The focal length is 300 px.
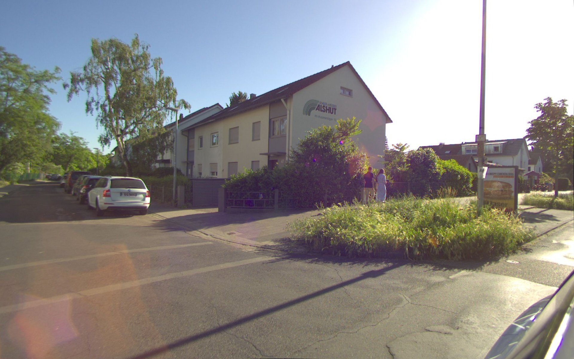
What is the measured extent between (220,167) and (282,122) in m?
8.93

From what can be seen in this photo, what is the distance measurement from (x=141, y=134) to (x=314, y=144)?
18.0 meters

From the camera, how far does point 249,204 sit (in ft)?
40.7

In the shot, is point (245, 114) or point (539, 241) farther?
point (245, 114)

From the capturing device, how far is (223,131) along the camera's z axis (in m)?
26.0

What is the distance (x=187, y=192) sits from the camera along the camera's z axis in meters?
14.5

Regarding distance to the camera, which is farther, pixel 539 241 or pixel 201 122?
pixel 201 122

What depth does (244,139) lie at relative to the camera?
22901 mm

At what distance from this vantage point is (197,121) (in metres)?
33.9

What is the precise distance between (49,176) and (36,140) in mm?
27330

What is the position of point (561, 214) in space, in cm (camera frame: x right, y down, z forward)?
(1248, 164, 1330)

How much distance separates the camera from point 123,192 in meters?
10.7

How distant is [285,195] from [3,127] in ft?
140

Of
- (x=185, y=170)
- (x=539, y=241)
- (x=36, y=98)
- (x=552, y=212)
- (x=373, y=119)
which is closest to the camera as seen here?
(x=539, y=241)

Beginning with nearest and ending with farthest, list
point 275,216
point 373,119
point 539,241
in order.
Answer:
point 539,241, point 275,216, point 373,119

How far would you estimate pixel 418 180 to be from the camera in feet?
61.1

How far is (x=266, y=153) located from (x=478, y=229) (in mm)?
14405

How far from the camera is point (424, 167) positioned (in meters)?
18.9

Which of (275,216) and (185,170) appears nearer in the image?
(275,216)

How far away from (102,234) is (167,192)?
26.6 ft

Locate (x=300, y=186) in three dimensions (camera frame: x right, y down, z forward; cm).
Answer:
(72, 43, 1239)

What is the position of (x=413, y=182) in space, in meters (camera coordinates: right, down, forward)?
(7.87, 0.34, 18.00)

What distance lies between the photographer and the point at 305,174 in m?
12.4
